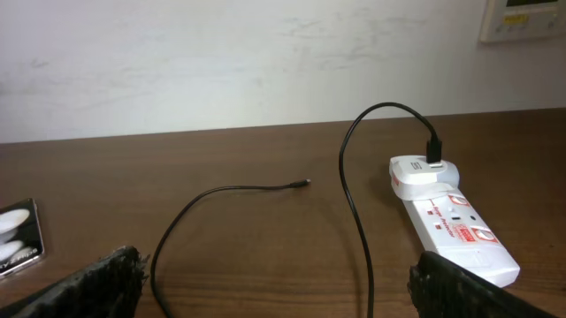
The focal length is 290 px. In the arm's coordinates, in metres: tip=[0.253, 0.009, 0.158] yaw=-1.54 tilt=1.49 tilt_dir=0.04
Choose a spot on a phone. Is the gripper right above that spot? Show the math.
Phone: pixel (22, 250)
Where the gripper would land: below the image
Error right in the image ≈ -0.346 m
Error up in the image ≈ 0.186 m
Image right, in the arm's axes = (cos(yaw), sin(yaw)) = (cos(-1.54), sin(-1.54)) = (0.031, -1.000)
Image up, in the arm's axes = (-sin(yaw), cos(yaw)) = (1.000, 0.031)
Move = error right × image right + error up × image up = -0.346 × (0.031, -1.000) + 0.186 × (1.000, 0.031) = (0.175, 0.352) m
Target = tip + move = (0.253, 0.009) + (0.175, 0.352) = (0.428, 0.361) m
Length of the move = √(0.175² + 0.352²) = 0.393 m
Lined up (within 0.02 m)? 0.393 ≥ 0.02, so no
